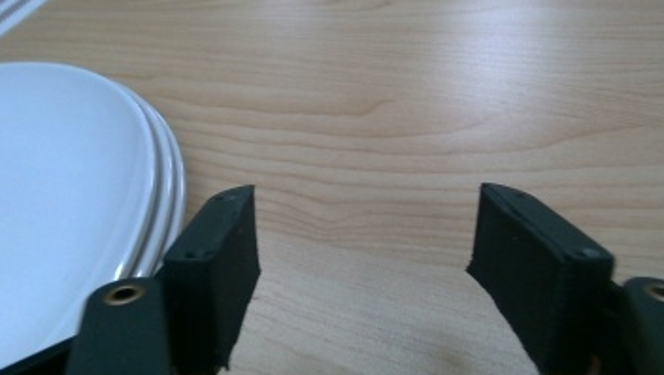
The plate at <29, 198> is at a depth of 17 centimetres.
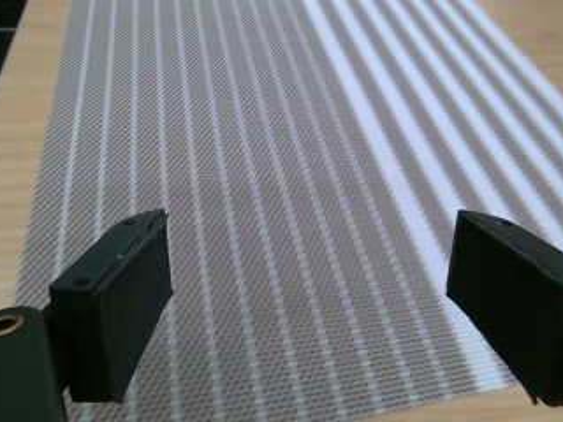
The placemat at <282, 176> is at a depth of 17 centimetres.
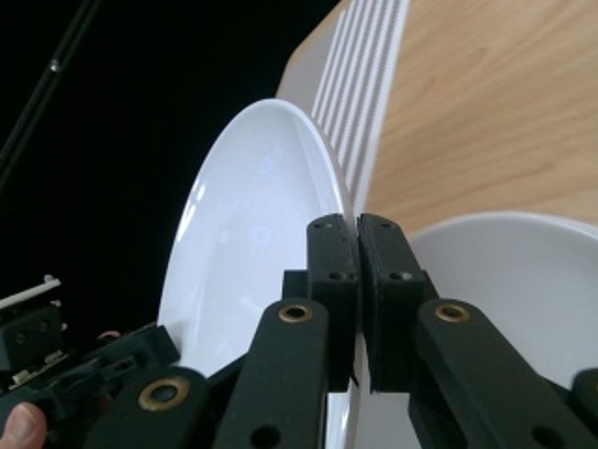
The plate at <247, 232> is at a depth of 23 centimetres.
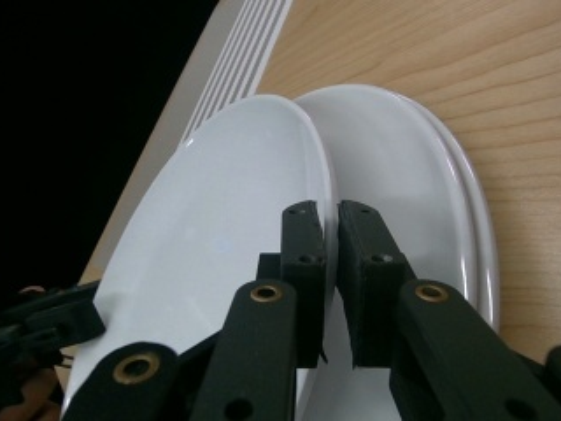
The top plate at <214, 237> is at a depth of 21 centimetres.
